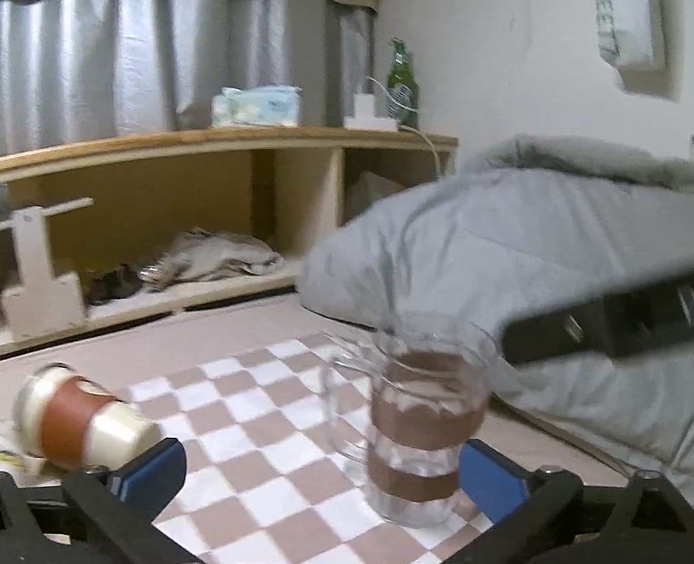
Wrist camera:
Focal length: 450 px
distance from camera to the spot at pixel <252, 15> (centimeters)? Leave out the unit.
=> 97
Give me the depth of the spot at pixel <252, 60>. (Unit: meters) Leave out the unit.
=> 1.02
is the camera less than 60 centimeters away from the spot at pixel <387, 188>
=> no
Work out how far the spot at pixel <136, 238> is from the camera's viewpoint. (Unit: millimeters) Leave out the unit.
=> 883
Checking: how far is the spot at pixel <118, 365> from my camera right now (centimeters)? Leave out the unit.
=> 55
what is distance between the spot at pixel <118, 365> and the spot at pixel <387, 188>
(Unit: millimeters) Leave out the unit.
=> 753
